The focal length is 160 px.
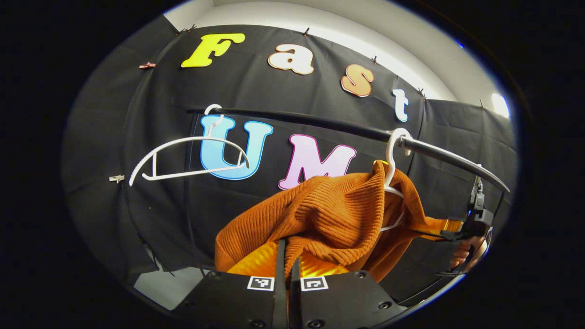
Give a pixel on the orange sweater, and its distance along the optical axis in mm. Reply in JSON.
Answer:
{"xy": [326, 212], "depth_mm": 112}

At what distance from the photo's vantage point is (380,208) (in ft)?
0.357

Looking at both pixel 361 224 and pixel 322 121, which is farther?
pixel 322 121

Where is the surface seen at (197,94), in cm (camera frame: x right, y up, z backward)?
(-43.9, 37.6, -53.9)

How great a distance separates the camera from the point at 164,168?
0.559 meters

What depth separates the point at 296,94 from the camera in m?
0.667

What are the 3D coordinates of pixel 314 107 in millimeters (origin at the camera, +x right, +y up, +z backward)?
(111, 319, -695)

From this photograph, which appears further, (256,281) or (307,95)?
(307,95)

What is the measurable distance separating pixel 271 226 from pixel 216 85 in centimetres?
72.8

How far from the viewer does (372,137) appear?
0.624 ft

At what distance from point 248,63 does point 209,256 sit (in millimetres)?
1327

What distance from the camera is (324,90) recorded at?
0.684 metres

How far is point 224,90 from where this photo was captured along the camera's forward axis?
0.575 m

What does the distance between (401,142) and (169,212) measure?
1022mm

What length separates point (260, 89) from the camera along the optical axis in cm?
62.1

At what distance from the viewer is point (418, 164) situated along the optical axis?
85.5 cm

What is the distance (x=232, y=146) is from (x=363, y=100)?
0.763m

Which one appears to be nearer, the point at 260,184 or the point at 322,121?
the point at 322,121
